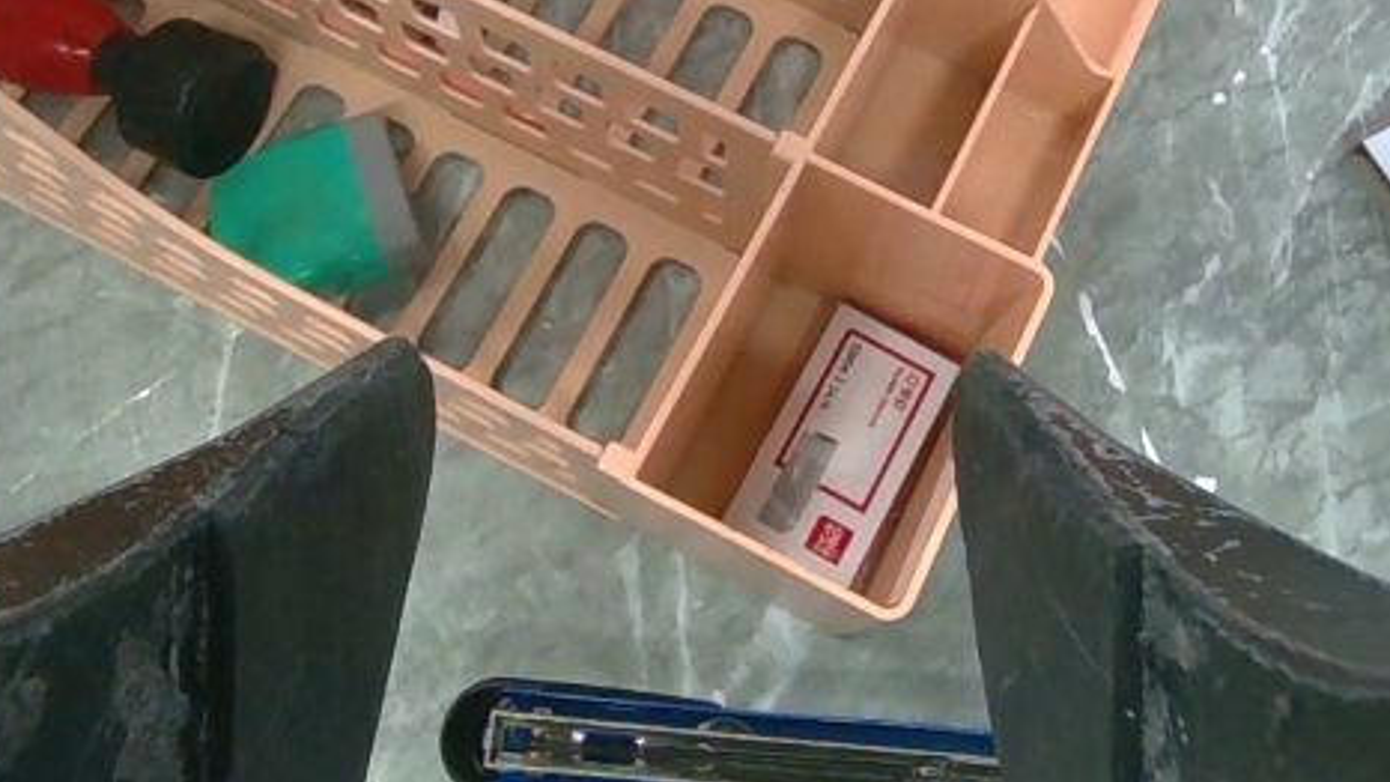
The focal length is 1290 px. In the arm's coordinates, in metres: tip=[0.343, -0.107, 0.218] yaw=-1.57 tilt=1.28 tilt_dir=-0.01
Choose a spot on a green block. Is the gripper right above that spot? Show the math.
Green block: at (311, 210)
Where the gripper would land: (689, 540)
Error right in the picture ≈ -0.103 m
Error up in the picture ≈ 0.093 m
Picture right, in the arm's axes = (cos(yaw), sin(yaw)) = (cos(-1.57), sin(-1.57)) = (0.001, -1.000)
Picture up, in the arm's axes = (-sin(yaw), cos(yaw)) = (1.000, 0.001)
Move = error right × picture right + error up × picture up = -0.103 × (0.001, -1.000) + 0.093 × (1.000, 0.001) = (0.093, 0.103) m
Goal = tip + move = (0.343, -0.107) + (0.093, 0.103) = (0.436, -0.004) m
Distance to move = √(0.093² + 0.103²) = 0.139 m
Lined up (within 0.02 m)? 0.139 ≥ 0.02, so no
